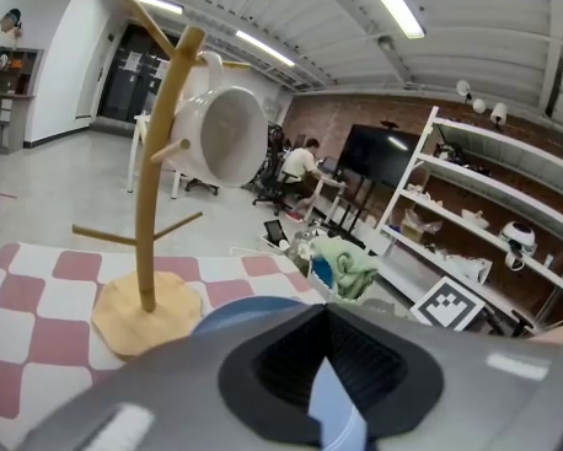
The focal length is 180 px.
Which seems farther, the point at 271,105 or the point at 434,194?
the point at 271,105

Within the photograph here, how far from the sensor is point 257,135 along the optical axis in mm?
205

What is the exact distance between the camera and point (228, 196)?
8.578ft

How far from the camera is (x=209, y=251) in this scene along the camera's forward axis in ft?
4.788

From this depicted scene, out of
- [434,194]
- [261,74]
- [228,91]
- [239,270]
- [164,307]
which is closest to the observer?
[228,91]

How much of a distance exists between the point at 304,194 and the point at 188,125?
2.506m

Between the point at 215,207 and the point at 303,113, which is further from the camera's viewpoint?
the point at 303,113

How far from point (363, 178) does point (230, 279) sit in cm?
264.6

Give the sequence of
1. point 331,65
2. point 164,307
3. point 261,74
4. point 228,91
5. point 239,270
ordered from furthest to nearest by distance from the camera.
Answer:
point 261,74, point 331,65, point 239,270, point 164,307, point 228,91

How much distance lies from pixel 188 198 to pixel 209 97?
2242 mm

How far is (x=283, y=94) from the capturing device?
451.6 centimetres

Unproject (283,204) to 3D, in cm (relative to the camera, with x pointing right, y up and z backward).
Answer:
(2.4, 32.6, -288.6)

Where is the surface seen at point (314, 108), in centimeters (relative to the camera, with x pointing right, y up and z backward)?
(68.8, 277.9, -387.0)

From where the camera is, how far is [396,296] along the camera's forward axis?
168.8 centimetres

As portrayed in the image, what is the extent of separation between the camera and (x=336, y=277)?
936 millimetres

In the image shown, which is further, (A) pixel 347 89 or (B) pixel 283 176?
(A) pixel 347 89

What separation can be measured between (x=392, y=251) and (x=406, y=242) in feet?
2.632

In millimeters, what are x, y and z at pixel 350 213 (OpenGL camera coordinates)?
(1114, 196, -2826)

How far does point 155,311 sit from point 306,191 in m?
2.463

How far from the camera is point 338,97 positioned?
10.680 feet

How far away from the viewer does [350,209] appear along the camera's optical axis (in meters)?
2.820

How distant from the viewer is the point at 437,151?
4.376 feet

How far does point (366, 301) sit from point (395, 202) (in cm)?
116.1
